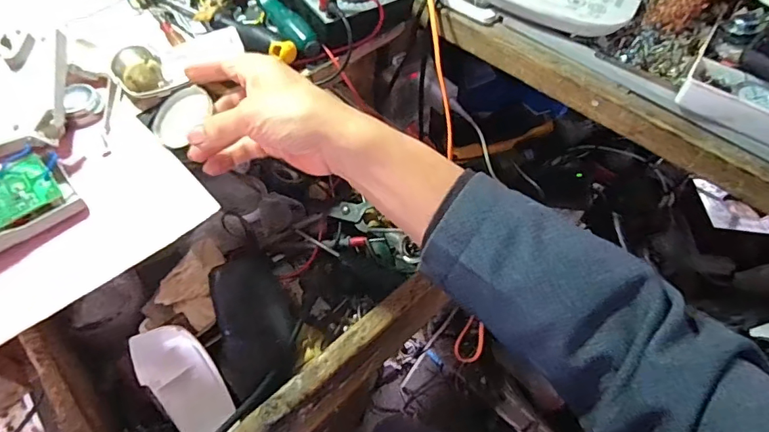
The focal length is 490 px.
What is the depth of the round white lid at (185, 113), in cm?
41.8
